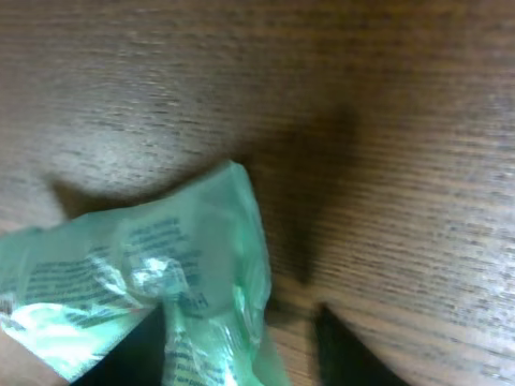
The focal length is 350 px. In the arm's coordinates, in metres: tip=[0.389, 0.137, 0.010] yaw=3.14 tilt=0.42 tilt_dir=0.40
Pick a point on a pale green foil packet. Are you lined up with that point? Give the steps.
Pale green foil packet: pixel (69, 280)
Where the gripper would land: (238, 319)
Gap right in the image ≈ -0.049 m
Gap up in the image ≈ 0.004 m
Image right, in the arm's axes = (cos(yaw), sin(yaw)) = (cos(3.14), sin(3.14)) = (-1.000, 0.002)
Image up, in the arm's axes = (-sin(yaw), cos(yaw)) = (-0.002, -1.000)
Move = gap right × image right + gap up × image up = -0.049 × (-1.000, 0.002) + 0.004 × (-0.002, -1.000) = (0.049, -0.004) m
New position = tip + move = (0.389, 0.137) + (0.049, -0.004) = (0.438, 0.133) m
Length of the move = √(0.049² + (-0.004)²) = 0.049 m
Lined up (within 0.02 m)? 0.049 ≥ 0.02, so no
